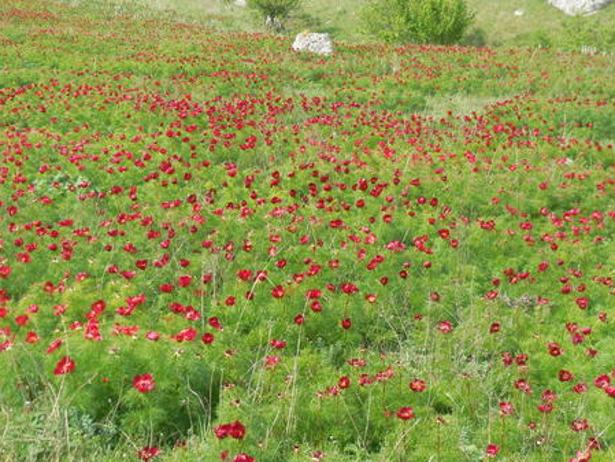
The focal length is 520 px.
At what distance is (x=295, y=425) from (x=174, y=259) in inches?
102

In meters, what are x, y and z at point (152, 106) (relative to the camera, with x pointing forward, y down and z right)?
(11.21, -2.66, -3.31)

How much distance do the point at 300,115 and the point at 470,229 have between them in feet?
21.1

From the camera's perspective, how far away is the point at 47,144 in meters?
8.93

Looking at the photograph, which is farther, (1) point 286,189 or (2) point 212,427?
(1) point 286,189

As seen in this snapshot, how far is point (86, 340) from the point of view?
378 cm

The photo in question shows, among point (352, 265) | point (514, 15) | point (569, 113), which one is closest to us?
point (352, 265)

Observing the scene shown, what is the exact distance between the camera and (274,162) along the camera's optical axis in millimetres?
9193

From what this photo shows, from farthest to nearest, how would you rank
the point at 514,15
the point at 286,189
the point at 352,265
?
1. the point at 514,15
2. the point at 286,189
3. the point at 352,265

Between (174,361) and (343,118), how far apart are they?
361 inches

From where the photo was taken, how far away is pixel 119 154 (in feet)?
27.0

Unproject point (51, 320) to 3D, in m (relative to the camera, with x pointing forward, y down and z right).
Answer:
(4.34, 0.74, -2.12)

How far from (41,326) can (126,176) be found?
4.08m

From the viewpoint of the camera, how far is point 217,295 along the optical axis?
5.09 metres

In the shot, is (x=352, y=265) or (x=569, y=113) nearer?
(x=352, y=265)

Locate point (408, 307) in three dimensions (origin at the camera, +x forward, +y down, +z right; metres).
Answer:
(5.44, 0.79, 1.05)

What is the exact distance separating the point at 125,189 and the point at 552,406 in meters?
6.21

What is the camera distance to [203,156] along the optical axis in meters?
9.10

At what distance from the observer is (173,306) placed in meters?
4.47

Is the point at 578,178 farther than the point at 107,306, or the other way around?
the point at 578,178

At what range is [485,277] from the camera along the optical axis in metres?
6.11

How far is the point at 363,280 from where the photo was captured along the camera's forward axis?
560 cm

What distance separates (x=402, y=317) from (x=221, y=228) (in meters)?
2.45
